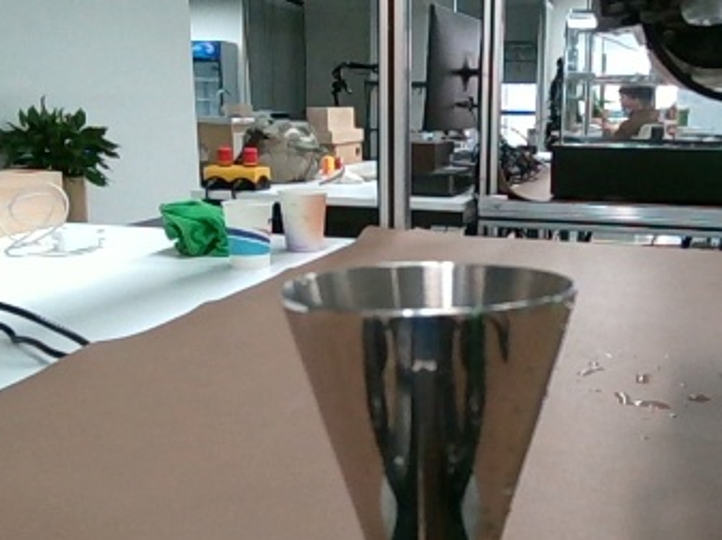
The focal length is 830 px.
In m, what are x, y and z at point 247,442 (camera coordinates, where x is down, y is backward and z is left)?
(0.106, -0.518, 0.068)

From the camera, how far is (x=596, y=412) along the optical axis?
553 mm

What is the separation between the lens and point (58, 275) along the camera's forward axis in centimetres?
109.8

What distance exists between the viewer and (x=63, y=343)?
0.77 metres

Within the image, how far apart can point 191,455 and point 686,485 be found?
286 mm

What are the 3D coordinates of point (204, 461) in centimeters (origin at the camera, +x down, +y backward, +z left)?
(11.1, -49.4, 8.9)

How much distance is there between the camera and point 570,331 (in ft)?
2.48

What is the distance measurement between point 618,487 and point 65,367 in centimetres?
43.9

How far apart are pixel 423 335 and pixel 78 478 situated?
413mm

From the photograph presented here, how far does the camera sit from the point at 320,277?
138mm

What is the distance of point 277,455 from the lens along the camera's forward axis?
497 mm

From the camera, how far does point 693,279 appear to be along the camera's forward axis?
98.3cm

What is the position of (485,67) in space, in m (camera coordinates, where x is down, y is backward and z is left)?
(-0.454, -1.870, -0.282)

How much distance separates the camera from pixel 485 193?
6.253ft

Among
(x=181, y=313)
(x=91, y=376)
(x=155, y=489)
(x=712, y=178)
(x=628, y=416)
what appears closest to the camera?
(x=155, y=489)

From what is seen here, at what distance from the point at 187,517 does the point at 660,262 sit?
847 millimetres

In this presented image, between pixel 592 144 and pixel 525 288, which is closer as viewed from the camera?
pixel 525 288

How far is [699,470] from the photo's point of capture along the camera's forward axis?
453 mm

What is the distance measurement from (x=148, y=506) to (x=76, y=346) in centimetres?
35.0

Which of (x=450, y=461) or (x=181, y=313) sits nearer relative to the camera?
(x=450, y=461)

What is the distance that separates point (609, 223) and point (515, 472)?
169.5 centimetres

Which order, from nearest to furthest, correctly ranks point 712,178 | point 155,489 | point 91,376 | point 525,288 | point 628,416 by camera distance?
point 525,288 < point 155,489 < point 628,416 < point 91,376 < point 712,178

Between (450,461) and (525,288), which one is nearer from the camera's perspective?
(450,461)
